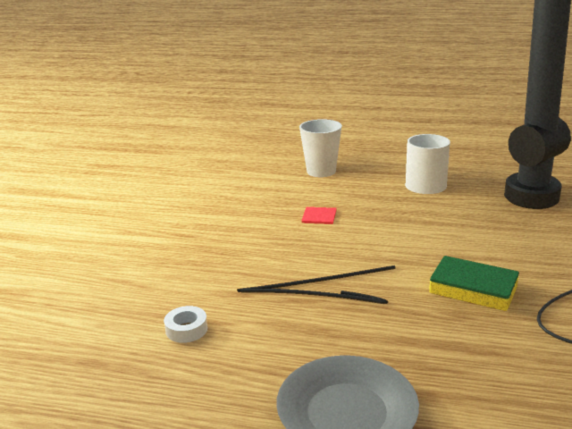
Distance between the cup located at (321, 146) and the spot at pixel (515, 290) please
Best guess: 0.50 m.
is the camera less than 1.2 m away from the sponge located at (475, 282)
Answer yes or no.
Yes.
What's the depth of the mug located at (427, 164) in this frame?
It's about 1.19 m away.
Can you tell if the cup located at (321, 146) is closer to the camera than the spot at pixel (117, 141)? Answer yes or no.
Yes.
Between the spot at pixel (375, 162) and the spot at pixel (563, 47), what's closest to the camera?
The spot at pixel (563, 47) is in front.
